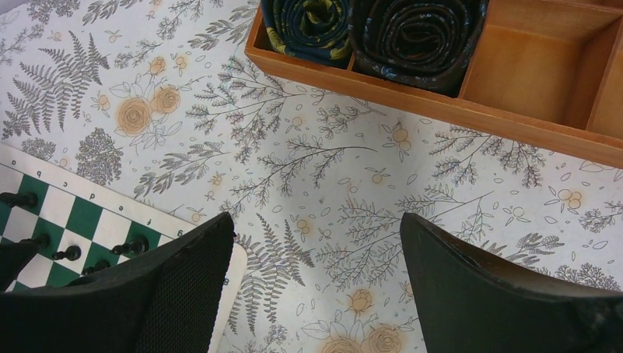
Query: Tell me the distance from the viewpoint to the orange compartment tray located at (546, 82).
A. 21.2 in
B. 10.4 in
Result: B
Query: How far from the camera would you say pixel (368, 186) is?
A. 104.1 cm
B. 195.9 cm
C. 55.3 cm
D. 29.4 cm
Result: D
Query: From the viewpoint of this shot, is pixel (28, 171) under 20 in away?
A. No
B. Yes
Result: B
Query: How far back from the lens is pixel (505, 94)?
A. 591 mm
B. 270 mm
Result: B
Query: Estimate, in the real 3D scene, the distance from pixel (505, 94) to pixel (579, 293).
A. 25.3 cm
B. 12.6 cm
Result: A
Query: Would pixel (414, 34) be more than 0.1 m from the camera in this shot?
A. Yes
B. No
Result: A
